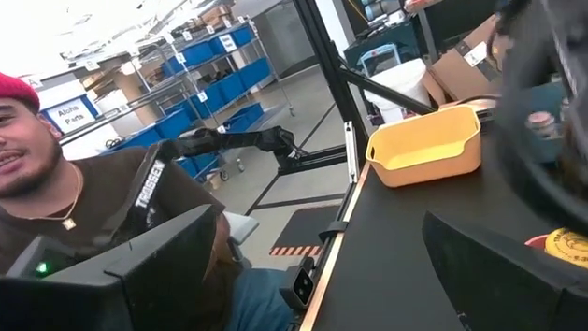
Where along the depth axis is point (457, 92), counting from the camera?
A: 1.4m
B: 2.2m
B
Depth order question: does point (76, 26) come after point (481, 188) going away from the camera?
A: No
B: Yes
B
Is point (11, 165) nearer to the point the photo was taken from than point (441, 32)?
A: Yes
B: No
A
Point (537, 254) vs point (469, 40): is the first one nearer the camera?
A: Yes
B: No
A
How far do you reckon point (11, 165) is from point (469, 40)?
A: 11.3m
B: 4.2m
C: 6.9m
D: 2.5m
D
